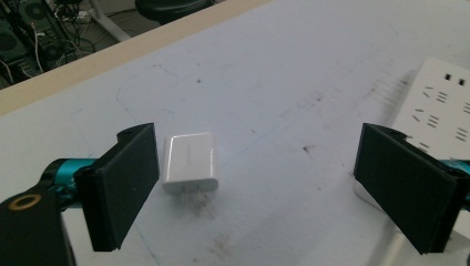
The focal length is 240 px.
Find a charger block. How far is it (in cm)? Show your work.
Position in the image: (190, 162)
Edge pixels: (185, 135), (190, 189)
Size in pixels = √((190 - 185)² + (189 - 135)²) = 54 px
Physical size ≈ 4.9 cm
Distance from the camera = focal length × physical size / size in pixels = 240 × 4.9 / 54 = 21.8 cm
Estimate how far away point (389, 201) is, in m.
0.084
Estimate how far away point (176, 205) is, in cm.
21.2
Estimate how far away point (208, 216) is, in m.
0.207
